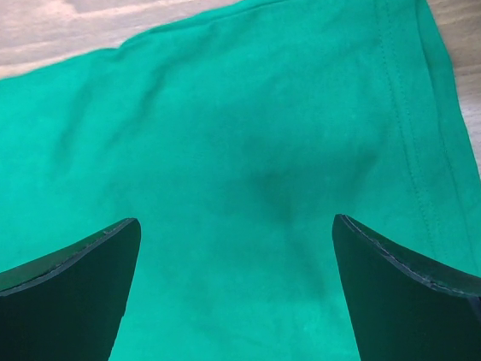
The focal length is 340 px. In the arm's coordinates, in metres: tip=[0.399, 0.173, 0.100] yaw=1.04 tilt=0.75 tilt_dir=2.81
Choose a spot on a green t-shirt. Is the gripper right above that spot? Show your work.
Green t-shirt: at (263, 116)
Spot straight below the gripper: (259, 196)
Gap right in the picture ≈ 0.004 m
Gap up in the picture ≈ 0.050 m
Picture right, in the arm's axes = (cos(yaw), sin(yaw)) = (cos(1.04), sin(1.04)) = (0.506, 0.862)
Picture up, in the arm's axes = (-sin(yaw), cos(yaw)) = (-0.862, 0.506)
Move = gap right × picture right + gap up × picture up = 0.004 × (0.506, 0.862) + 0.050 × (-0.862, 0.506) = (-0.041, 0.029) m
Goal = tip + move = (0.399, 0.173) + (-0.041, 0.029) = (0.358, 0.202) m
Length of the move = √((-0.041)² + 0.029²) = 0.050 m
Lined up (within 0.02 m)? 0.050 ≥ 0.02, so no
